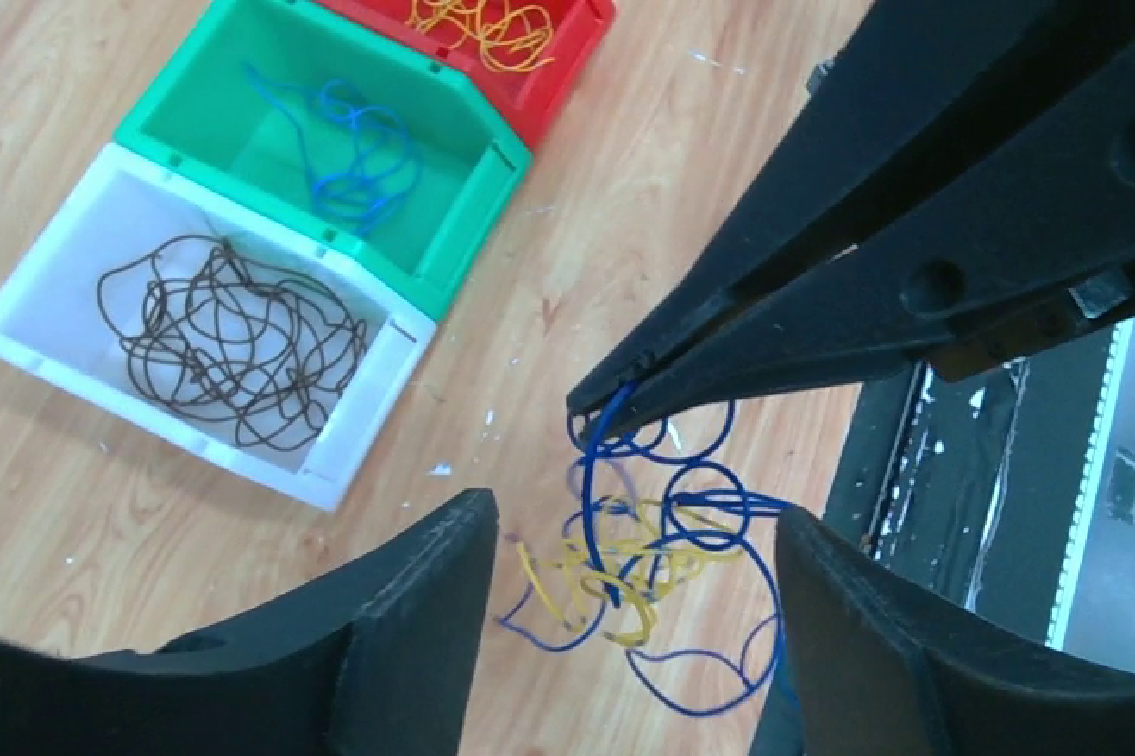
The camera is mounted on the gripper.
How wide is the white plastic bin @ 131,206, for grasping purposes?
Roughly 11.9 cm.

